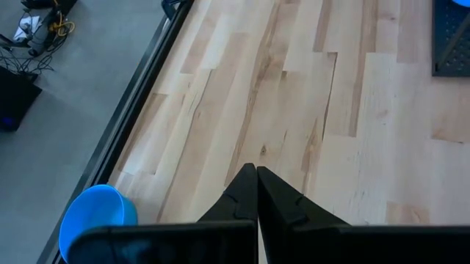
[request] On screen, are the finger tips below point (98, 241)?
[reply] no
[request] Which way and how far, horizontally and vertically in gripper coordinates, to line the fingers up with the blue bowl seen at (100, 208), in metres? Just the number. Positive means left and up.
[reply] (+0.25, -0.20)
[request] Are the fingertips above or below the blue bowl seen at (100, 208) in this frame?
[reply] above
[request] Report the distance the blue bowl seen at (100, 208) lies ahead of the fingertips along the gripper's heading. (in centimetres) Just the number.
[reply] 24
